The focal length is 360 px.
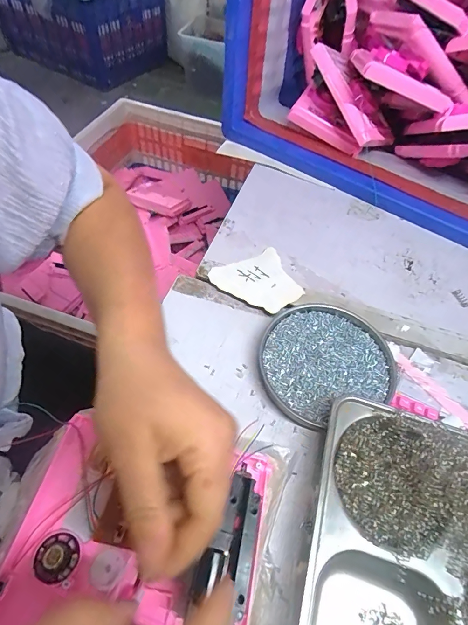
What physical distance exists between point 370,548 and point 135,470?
0.624ft

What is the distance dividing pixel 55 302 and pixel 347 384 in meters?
0.70

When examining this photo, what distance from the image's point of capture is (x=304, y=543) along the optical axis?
0.29 m

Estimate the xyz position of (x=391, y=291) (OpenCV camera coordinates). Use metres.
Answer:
(0.197, -0.026, 0.443)

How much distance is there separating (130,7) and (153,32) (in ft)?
0.50

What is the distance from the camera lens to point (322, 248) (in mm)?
483

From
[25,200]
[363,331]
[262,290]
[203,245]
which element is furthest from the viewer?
[203,245]

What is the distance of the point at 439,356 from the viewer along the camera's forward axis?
39.4 centimetres

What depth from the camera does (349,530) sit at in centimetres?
26.4

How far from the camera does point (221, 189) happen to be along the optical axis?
126.9 centimetres

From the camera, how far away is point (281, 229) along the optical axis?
19.81 inches

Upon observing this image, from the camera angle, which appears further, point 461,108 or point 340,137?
point 340,137

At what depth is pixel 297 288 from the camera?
1.430ft

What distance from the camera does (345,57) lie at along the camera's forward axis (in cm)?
57.6

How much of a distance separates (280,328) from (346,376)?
0.08m

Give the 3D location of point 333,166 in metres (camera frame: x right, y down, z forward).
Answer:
(0.154, -0.226, 0.550)

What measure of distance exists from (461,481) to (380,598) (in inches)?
4.14

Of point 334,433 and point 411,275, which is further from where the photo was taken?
point 411,275

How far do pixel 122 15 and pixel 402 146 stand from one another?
2.14m

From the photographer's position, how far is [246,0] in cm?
47.4

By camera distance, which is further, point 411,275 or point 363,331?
point 411,275

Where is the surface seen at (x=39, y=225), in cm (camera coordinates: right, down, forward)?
(-15.0, -6.8, 27.9)

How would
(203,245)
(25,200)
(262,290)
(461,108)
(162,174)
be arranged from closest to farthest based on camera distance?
(25,200), (262,290), (461,108), (203,245), (162,174)
